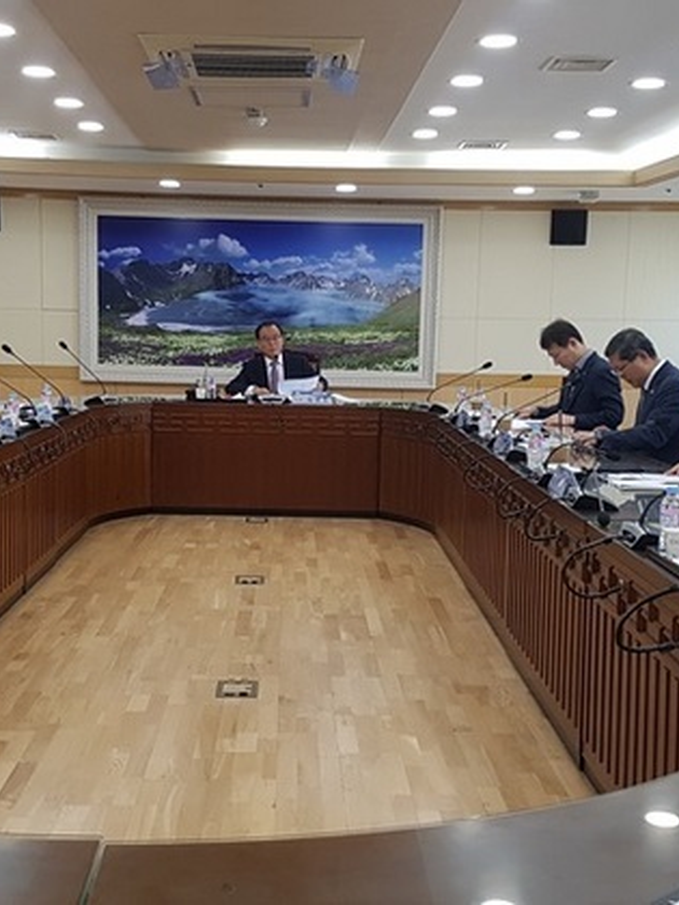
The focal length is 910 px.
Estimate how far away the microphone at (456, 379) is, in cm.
538.0
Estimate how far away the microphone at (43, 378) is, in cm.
520.4
